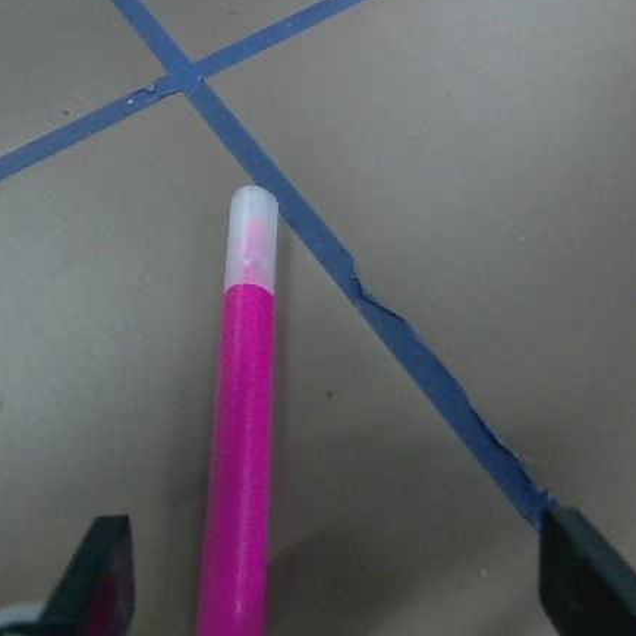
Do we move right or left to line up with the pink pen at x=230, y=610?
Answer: Left, no doubt.
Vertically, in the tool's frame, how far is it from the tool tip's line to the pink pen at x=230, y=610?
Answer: It's 0.017 metres down.
